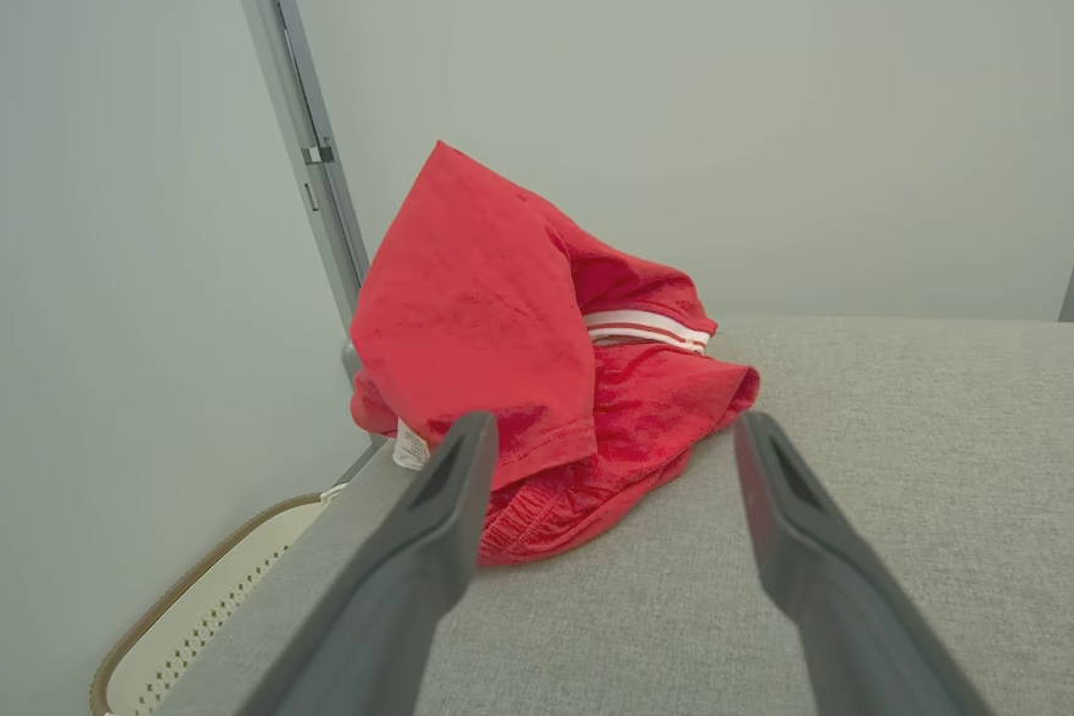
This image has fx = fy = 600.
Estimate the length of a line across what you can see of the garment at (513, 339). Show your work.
Physical span ≈ 21.2 cm
Endpoints: (400, 210), (647, 492)
Span in the image = √((647 − 400)² + (492 − 210)²) = 375 px
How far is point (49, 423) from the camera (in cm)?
48.4
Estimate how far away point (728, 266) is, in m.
0.796
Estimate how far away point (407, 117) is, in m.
0.804
